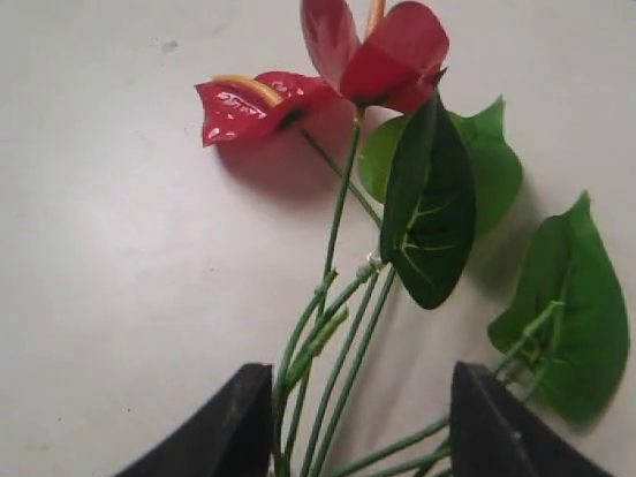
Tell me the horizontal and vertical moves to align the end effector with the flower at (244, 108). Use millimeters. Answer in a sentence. Jog 63 mm to the left and 37 mm up.
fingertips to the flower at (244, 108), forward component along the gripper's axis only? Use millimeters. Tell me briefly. Estimated 214 mm.
